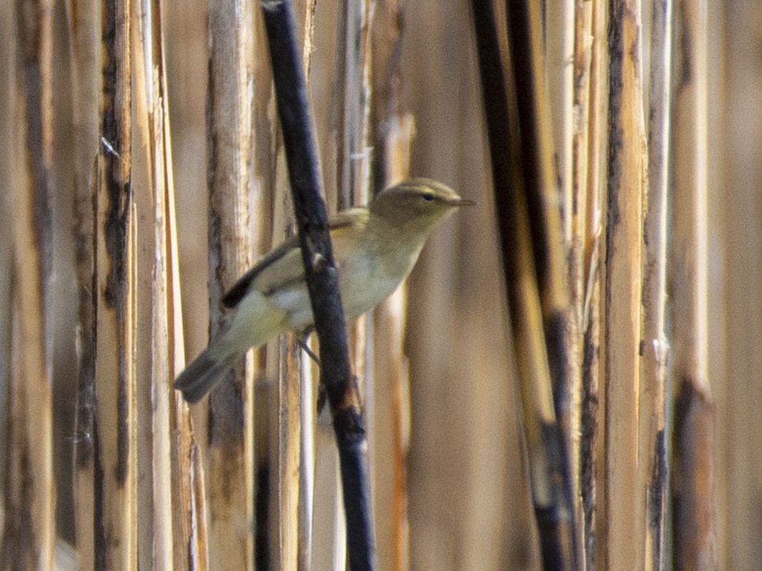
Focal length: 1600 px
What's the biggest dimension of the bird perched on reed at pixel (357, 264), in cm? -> around 10.2 centimetres
